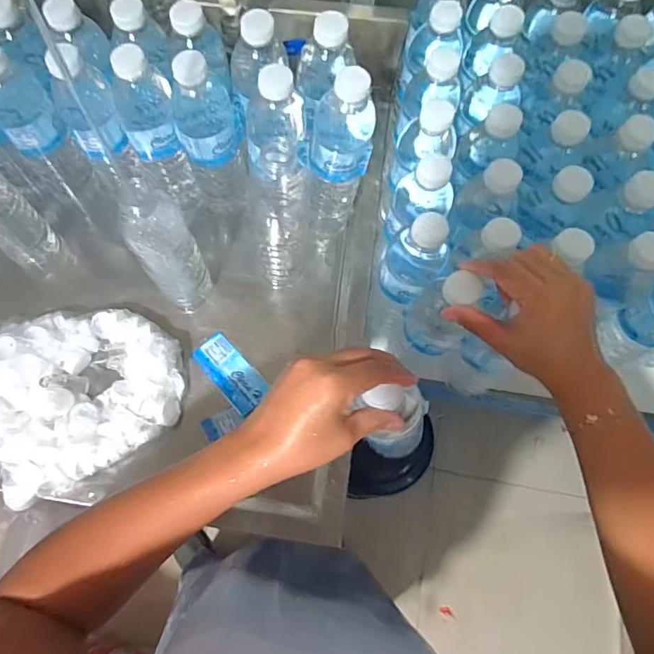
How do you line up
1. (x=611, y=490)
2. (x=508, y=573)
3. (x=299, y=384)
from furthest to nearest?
(x=508, y=573) → (x=611, y=490) → (x=299, y=384)

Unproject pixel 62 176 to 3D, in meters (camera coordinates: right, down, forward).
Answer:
(-0.328, -0.182, 0.584)

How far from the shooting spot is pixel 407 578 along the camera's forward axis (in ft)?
4.73

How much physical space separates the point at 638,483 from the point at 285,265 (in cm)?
41.1

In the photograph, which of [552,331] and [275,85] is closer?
[552,331]

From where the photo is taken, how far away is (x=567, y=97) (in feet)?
1.75

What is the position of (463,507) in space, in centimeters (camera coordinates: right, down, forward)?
(39.2, 53.6, 143.9)

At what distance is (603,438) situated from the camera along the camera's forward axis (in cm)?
39.1

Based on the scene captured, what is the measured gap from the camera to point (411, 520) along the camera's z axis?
147.8 cm

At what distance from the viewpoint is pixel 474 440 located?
145.3 cm

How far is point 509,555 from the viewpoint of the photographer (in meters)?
1.30

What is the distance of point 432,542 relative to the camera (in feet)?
4.75

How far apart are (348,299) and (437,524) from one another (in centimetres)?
109.8

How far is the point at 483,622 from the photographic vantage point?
125.5 cm

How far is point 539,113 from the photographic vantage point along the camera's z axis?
0.55 metres

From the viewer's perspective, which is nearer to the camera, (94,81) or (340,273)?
(94,81)

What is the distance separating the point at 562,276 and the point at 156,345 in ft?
1.33

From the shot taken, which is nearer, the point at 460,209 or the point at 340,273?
the point at 460,209

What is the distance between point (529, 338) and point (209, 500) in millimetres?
278

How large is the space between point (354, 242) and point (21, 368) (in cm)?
42.1

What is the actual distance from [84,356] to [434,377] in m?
0.42

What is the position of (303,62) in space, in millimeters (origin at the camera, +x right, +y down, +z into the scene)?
(-27, -256, 497)

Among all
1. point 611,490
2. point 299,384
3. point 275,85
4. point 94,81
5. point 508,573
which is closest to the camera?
point 299,384
